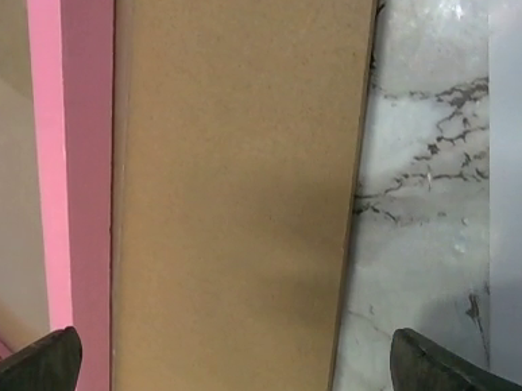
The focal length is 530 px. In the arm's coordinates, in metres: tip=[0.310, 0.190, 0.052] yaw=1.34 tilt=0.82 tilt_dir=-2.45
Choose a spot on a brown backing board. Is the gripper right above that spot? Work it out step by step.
Brown backing board: pixel (247, 53)
Spot straight below the gripper: (304, 299)
Gap right in the picture ~ -0.022 m
Gap up in the picture ~ 0.074 m
Picture right, in the arm's axes = (cos(yaw), sin(yaw)) = (cos(1.34), sin(1.34)) = (0.229, 0.973)
Picture up, in the arm's axes = (-sin(yaw), cos(yaw)) = (-0.973, 0.229)
Move = gap right * picture right + gap up * picture up = -0.022 * (0.229, 0.973) + 0.074 * (-0.973, 0.229) = (-0.077, -0.004) m
Goal = tip + move = (0.310, 0.190) + (-0.077, -0.004) = (0.233, 0.186) m
Distance to move = sqrt((-0.077)**2 + (-0.004)**2) = 0.077 m
Lined up (within 0.02 m)? 0.077 >= 0.02, so no
